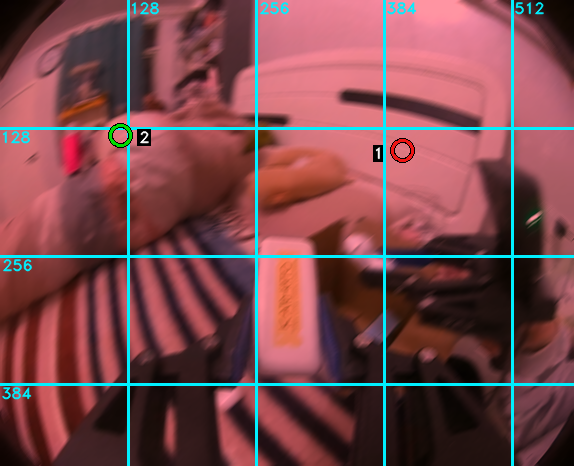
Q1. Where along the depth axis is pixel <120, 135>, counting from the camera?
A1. 447 millimeters.

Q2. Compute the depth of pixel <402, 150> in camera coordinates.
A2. 599 millimeters.

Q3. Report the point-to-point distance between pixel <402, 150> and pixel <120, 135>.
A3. 878 millimeters.

